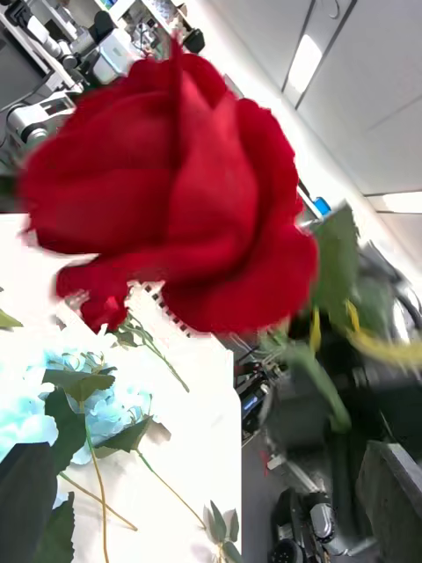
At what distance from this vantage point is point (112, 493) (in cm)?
44.5

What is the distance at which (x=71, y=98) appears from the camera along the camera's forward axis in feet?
6.238

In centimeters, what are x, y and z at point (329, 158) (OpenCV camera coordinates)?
(186.8, -191.5, 533.6)

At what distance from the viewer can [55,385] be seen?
0.319 metres

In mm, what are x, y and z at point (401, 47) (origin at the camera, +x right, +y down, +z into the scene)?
(1544, -1888, 2739)

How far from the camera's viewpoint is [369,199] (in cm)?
530.4

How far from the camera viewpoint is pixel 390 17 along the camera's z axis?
8.551 ft

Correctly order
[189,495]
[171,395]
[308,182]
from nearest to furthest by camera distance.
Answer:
[189,495], [171,395], [308,182]

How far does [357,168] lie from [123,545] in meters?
5.475

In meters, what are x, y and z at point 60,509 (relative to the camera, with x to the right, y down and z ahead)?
(-0.124, 0.191, 0.285)

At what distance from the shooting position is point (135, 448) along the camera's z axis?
411 millimetres

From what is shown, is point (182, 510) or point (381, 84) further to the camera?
point (381, 84)

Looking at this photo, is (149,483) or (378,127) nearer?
(149,483)

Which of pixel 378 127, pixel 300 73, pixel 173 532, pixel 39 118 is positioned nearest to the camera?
pixel 173 532

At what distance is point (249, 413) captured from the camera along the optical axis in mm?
1186

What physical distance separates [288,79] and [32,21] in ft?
13.003

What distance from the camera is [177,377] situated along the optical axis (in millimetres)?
768

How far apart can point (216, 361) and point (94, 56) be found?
181.3 cm

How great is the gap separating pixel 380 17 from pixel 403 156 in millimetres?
1587

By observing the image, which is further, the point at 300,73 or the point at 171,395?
the point at 300,73

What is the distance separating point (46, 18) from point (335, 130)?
443.2 cm

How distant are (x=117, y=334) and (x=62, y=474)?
0.922 feet

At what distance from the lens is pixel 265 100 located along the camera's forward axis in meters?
5.262
